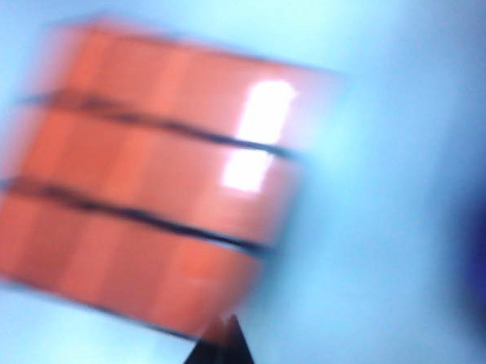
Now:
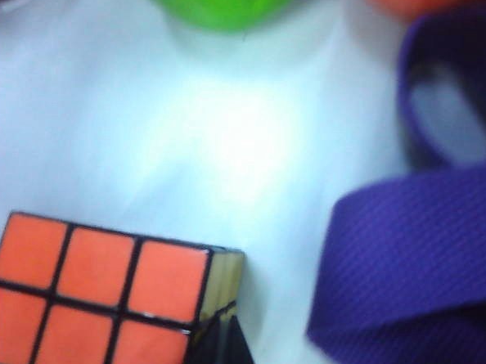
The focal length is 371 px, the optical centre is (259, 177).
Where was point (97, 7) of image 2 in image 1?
out of view
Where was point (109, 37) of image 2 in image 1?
out of view
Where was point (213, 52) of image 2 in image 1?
out of view
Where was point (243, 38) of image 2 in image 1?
out of view
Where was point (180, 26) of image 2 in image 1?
out of view
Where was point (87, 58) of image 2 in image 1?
out of view
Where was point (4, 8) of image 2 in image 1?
out of view
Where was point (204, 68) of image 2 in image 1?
out of view
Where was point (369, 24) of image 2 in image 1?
out of view
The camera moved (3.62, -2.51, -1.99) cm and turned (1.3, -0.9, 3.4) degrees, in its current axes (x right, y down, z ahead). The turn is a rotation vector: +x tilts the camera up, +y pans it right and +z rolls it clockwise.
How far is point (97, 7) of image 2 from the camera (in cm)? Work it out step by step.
Same point in image 1: out of view, so can't triangulate
Depth by eye ≈ 18.4 cm
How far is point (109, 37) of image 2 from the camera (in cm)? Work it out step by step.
Same point in image 1: out of view, so can't triangulate
Depth by eye ≈ 17.9 cm
